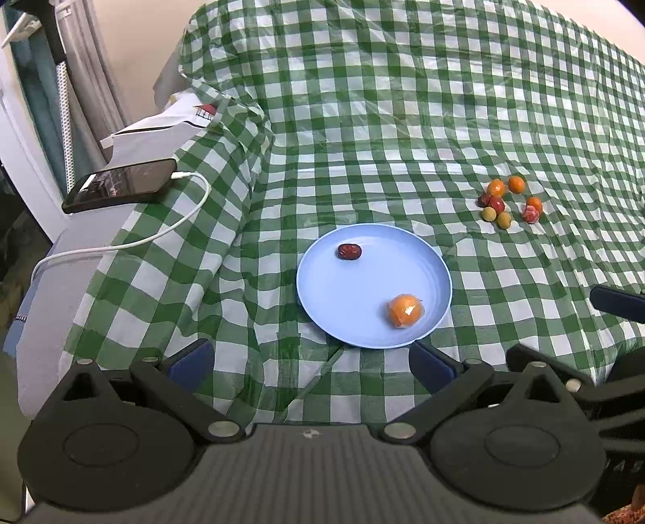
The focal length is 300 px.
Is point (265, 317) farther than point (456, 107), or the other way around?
point (456, 107)

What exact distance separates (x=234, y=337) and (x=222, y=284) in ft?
0.30

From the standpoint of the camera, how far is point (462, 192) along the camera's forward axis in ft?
1.63

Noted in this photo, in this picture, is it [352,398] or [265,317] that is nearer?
[352,398]

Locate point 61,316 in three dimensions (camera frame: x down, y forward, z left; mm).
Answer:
(41, 189, 219)

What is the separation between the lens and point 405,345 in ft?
1.05

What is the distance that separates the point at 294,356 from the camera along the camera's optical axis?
31.5 centimetres

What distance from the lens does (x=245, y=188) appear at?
0.46 m

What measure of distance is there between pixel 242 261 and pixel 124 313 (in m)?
0.21

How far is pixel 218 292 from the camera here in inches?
13.30

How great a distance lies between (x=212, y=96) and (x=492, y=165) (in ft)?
1.92

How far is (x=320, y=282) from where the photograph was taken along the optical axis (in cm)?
38.6

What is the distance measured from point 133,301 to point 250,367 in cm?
12.8

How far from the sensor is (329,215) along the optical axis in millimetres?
473

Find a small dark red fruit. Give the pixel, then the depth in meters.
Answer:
(349, 251), 0.406 meters

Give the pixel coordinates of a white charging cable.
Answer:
(160,233)

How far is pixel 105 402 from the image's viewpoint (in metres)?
0.06

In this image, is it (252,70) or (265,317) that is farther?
(252,70)

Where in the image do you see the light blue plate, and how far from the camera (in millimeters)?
[347,294], 375 millimeters

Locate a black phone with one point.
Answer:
[121,190]

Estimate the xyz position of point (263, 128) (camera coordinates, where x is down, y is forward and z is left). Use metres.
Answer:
(-0.279, 0.543, 0.098)

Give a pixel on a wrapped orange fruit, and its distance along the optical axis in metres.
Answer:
[405, 311], 0.322 metres
